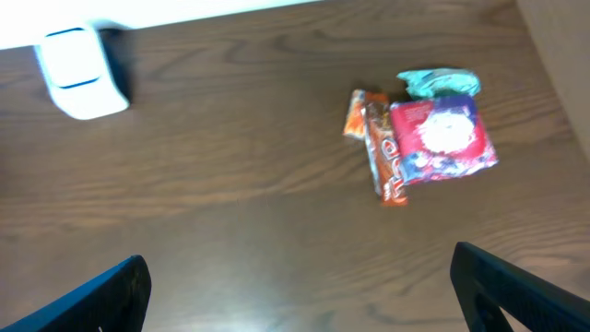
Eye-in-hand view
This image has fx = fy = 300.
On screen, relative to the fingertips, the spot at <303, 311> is lower.
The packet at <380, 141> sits 15.4 inches from the gripper's fingertips.
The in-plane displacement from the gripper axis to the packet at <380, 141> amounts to 5.2 inches right and 3.4 inches down.
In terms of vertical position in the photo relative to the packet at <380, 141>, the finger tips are further down.
